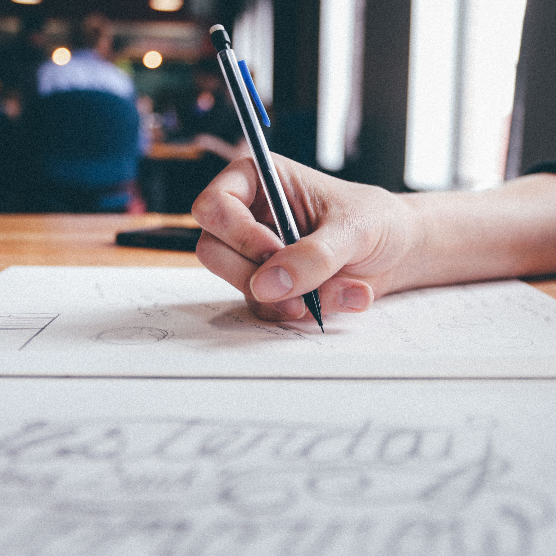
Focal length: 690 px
the spot at pixel (x=504, y=248) depth from viewpoint - 377 mm
the blue pen clip @ (x=254, y=92) ↔ the spot at pixel (x=426, y=372) distance - 156 mm
depth at the spot at pixel (x=426, y=372) - 240 mm
range to the blue pen clip - 322 mm
the pen @ (x=260, y=147) depth value - 294 mm
measured depth of the spot at pixel (x=539, y=377) - 240 mm
